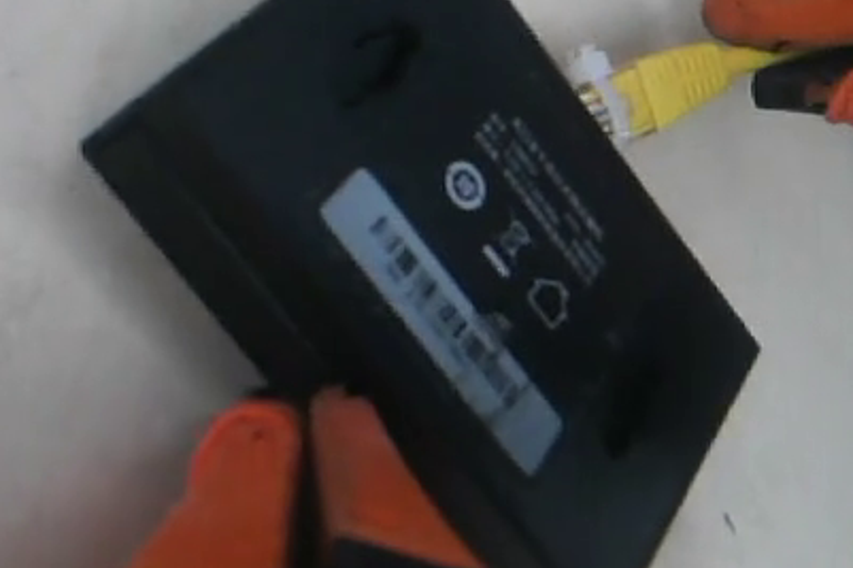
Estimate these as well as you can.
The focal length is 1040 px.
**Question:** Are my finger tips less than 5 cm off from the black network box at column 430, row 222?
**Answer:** yes

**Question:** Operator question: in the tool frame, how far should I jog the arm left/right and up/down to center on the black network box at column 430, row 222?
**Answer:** right: 1.3 cm; up: 2.7 cm

